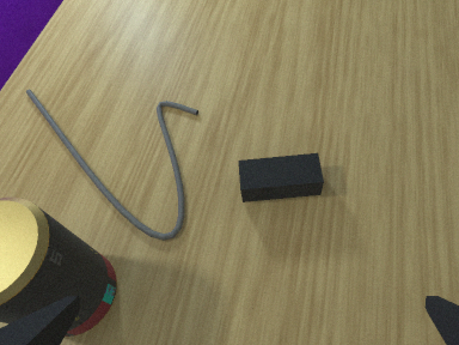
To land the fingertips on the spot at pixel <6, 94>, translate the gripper 28.1 centimetres left, 3.8 centimetres up and 34.9 centimetres forward.
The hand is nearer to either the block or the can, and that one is the can.
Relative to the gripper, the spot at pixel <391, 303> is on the right.
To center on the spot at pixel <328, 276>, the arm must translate right.
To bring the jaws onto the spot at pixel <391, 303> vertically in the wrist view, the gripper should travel 11.5 centimetres down.
